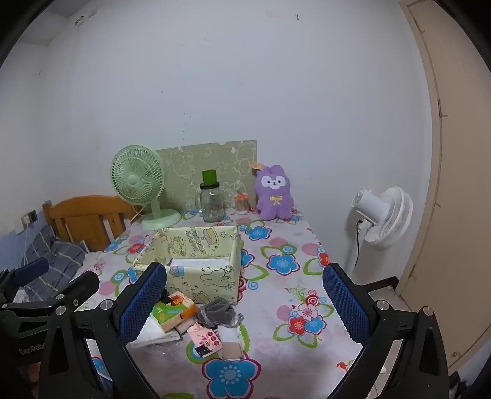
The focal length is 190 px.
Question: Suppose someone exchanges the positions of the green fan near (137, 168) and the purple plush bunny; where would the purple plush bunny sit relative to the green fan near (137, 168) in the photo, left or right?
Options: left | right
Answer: left

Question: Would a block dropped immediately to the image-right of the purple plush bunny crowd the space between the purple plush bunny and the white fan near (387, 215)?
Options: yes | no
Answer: yes

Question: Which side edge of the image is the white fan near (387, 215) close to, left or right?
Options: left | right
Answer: right

